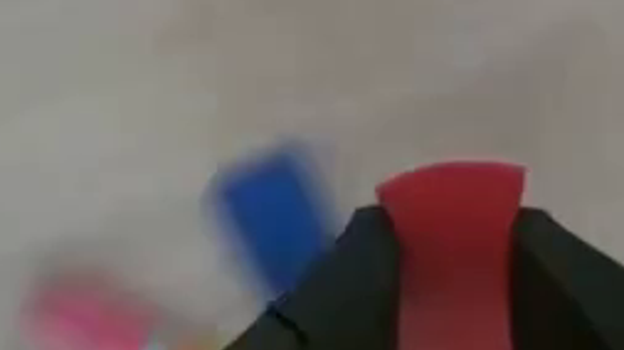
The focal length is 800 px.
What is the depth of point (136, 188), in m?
0.16
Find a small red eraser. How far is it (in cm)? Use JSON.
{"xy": [455, 274], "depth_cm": 9.8}
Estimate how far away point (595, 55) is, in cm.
16.6
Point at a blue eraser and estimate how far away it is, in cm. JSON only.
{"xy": [272, 215], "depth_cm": 16.3}
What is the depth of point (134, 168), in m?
0.16
